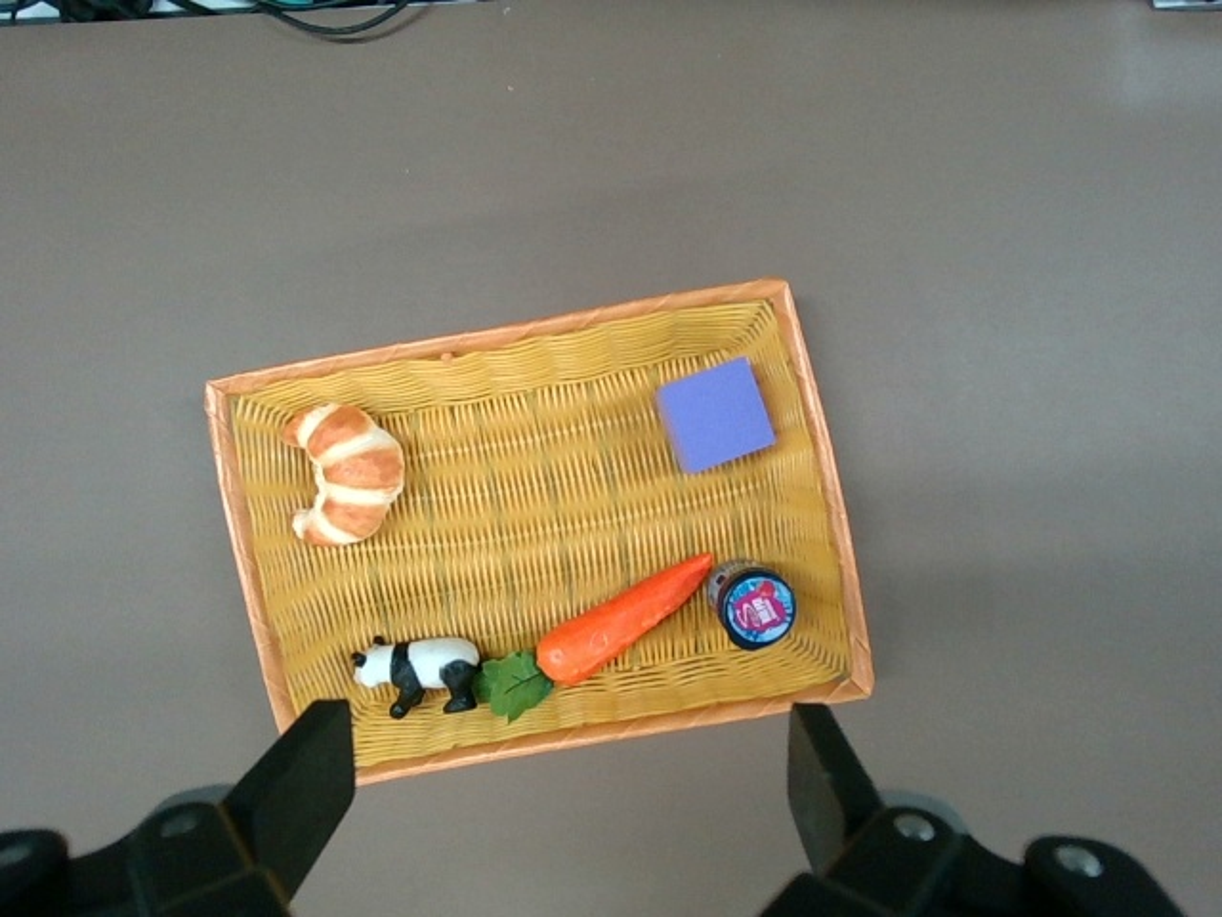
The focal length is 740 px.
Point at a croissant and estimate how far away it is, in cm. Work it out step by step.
Location: (354, 453)
Edges: (339, 406), (353, 541)
Apparent size = √((353 - 339)² + (541 - 406)²) = 136 px
True size ≈ 9.3 cm
Depth = focal length · true size / apparent size = 740 · 9.3 / 136 = 50.6 cm
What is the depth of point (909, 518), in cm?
54.8
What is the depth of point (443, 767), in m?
0.485
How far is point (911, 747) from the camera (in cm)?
54.8
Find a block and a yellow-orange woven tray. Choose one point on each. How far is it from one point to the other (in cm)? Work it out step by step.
Block: pixel (715, 415), depth ≈ 48.2 cm
Yellow-orange woven tray: pixel (548, 497), depth ≈ 54.4 cm
Offset in the image plane ≈ 12.7 cm
Depth offset = 54.4 - 48.2 = 6.2 cm
Distance = √(offset in the image plane² + depth offset²) = √(12.7² + 6.2²) = 14.1 cm
